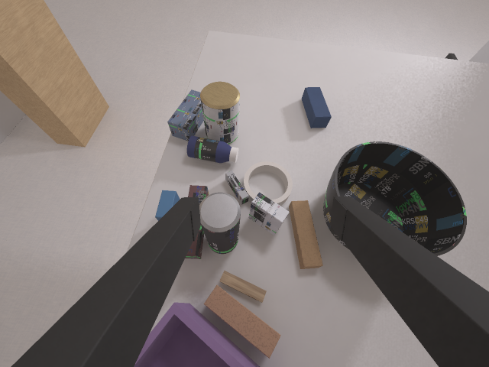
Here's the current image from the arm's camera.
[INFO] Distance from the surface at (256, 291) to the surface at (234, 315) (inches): 2.2
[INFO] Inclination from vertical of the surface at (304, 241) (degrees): 89
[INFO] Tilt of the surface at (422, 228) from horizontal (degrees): 77
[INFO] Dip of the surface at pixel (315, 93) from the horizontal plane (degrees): 0
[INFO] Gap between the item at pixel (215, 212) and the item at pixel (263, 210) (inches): 1.3
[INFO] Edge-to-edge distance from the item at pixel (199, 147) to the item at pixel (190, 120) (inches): 0.6
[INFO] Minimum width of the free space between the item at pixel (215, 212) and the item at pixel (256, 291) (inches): 1.1
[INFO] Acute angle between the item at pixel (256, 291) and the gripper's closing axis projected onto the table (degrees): 24
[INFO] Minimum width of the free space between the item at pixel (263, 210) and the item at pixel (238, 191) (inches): 0.8
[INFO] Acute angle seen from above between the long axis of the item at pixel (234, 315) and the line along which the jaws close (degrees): 34
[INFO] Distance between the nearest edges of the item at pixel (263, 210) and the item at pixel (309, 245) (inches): 0.8
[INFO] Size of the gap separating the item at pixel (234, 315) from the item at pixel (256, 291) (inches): 0.3
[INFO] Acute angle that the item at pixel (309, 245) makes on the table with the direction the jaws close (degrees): 86
